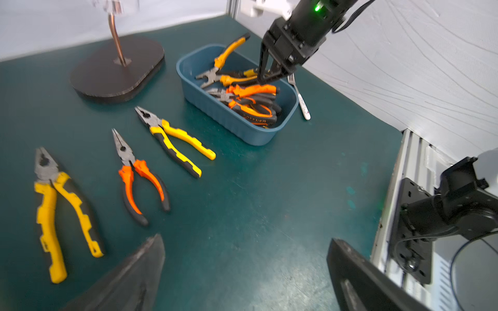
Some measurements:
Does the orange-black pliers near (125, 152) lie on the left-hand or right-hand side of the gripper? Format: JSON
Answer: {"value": "left"}
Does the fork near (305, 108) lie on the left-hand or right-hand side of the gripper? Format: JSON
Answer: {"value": "right"}
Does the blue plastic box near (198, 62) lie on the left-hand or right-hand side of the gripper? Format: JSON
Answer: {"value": "left"}
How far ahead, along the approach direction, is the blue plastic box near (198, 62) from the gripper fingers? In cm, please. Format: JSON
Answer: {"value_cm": 37.4}
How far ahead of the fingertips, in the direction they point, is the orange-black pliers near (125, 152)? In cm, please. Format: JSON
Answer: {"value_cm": 18.3}
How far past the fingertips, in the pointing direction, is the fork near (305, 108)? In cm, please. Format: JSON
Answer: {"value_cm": 38.7}
